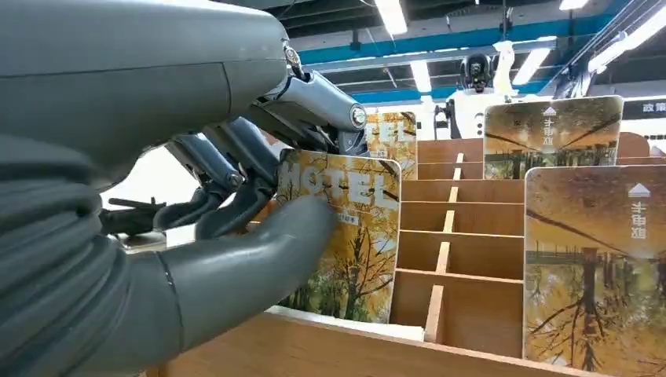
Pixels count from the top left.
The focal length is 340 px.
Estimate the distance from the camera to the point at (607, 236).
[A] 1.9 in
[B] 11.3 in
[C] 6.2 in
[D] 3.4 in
[D]
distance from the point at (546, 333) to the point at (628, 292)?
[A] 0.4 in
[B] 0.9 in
[B]
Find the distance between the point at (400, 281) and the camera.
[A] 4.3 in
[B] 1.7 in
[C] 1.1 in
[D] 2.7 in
[A]
